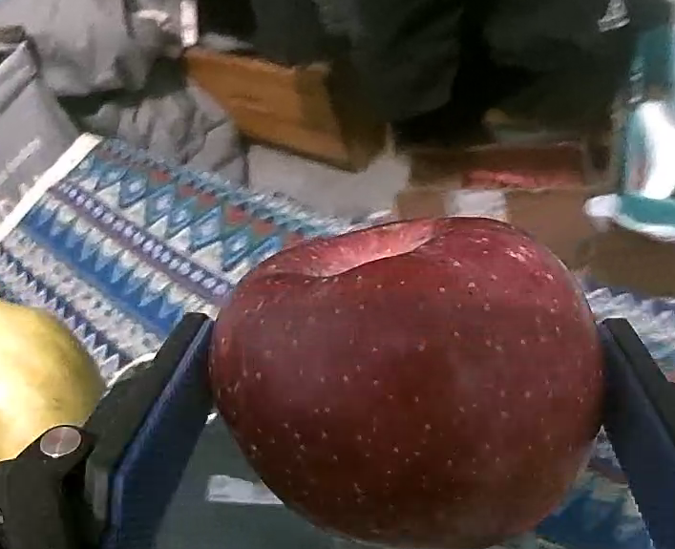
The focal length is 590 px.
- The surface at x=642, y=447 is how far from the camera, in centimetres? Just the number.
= 8.0
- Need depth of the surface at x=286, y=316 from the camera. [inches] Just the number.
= 3.7
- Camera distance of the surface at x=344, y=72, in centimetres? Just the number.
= 87.7
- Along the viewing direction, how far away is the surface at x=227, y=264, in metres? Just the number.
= 0.503
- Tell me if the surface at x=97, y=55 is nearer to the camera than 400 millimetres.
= no
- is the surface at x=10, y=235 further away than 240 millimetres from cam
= yes
